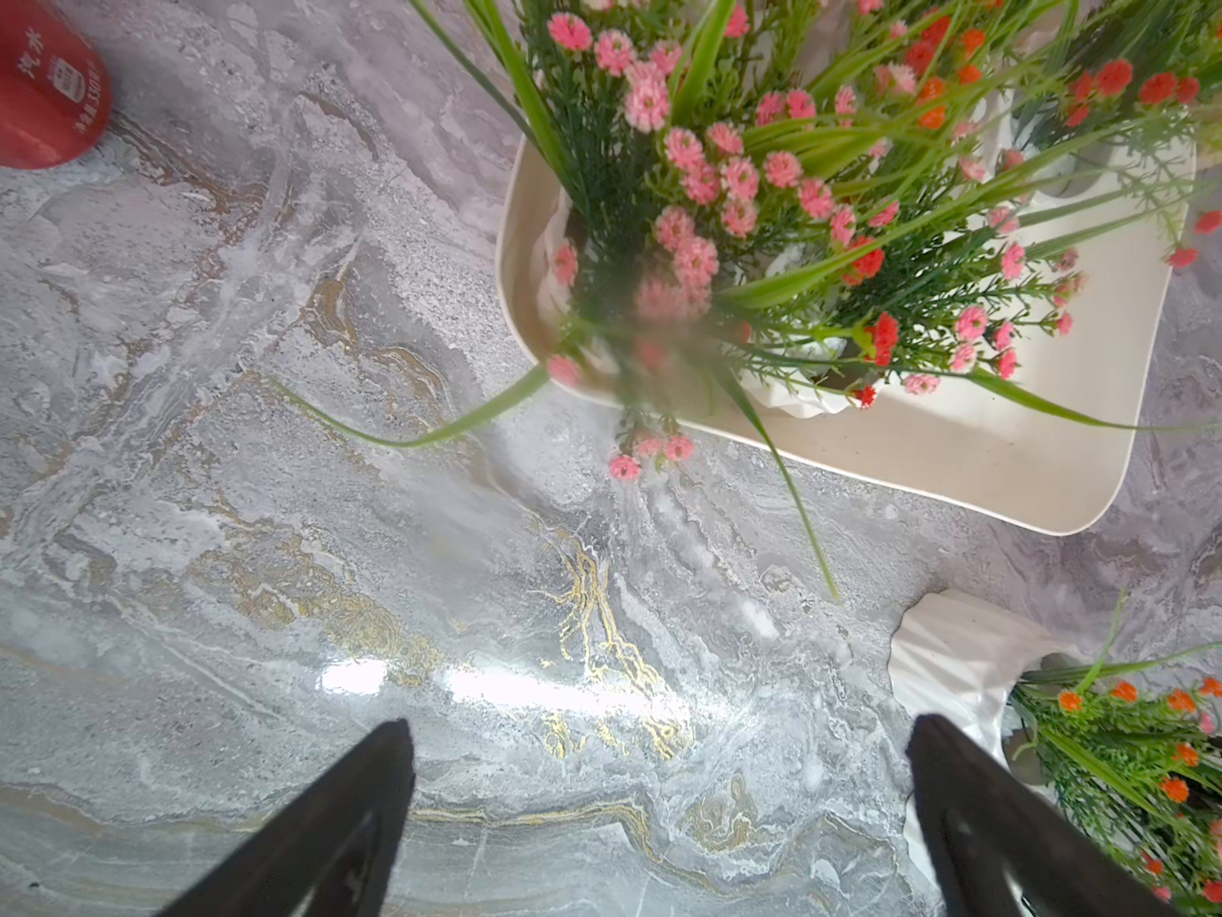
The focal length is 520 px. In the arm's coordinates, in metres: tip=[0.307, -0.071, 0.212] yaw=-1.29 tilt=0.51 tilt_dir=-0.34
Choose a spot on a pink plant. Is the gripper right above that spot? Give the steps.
Pink plant: pixel (570, 33)
Where the gripper would land: (554, 525)
Error right in the image: about -0.010 m (measured in the arm's xy plane; from this camera angle, the point appears right of the landing spot)
Error up in the image: about 0.140 m
Image right, in the arm's axes = (cos(yaw), sin(yaw)) = (cos(-1.29), sin(-1.29)) = (0.277, -0.961)
Image up, in the arm's axes = (-sin(yaw), cos(yaw)) = (0.961, 0.277)
Move = error right * image right + error up * image up = -0.010 * (0.277, -0.961) + 0.140 * (0.961, 0.277) = (0.132, 0.048) m
New position = tip + move = (0.307, -0.071) + (0.132, 0.048) = (0.439, -0.023) m
Distance to move = sqrt(0.132^2 + 0.048^2) = 0.140 m
Lined up (within 0.02 m)? 0.140 >= 0.02, so no
